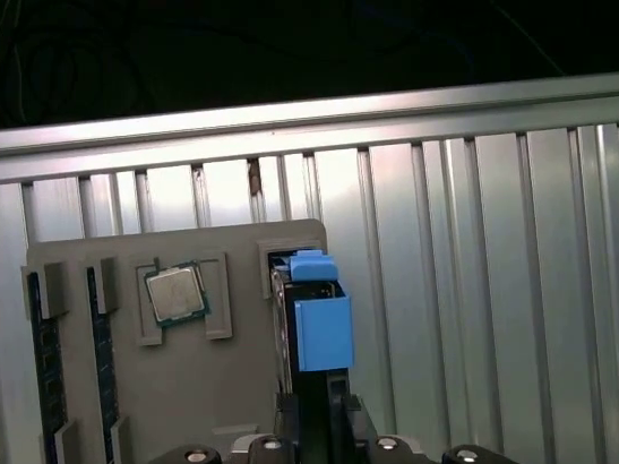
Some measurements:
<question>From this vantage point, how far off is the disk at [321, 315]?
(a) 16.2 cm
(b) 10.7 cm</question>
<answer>a</answer>
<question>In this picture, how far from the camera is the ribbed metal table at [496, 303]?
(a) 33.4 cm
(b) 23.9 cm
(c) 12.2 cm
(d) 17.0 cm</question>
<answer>a</answer>
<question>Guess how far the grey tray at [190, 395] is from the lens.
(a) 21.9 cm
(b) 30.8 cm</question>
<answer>b</answer>
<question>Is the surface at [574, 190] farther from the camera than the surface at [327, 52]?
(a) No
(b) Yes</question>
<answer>a</answer>
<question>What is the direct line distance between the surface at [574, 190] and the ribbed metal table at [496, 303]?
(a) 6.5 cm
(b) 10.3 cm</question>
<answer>b</answer>
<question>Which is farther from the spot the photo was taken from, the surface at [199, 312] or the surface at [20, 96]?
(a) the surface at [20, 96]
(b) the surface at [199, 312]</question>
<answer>a</answer>
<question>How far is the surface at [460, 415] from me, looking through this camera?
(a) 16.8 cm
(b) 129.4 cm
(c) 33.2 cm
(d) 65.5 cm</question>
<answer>c</answer>
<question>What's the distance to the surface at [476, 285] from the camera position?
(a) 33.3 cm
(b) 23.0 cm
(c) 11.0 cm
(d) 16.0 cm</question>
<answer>a</answer>
